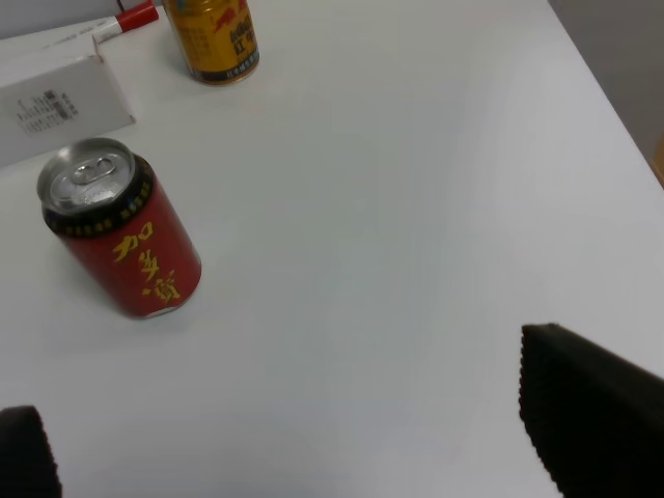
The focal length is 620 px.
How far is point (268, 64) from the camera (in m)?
0.579
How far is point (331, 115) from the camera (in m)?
0.527
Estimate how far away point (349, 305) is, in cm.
40.9
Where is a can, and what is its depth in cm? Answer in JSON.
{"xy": [107, 206], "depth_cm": 33.7}
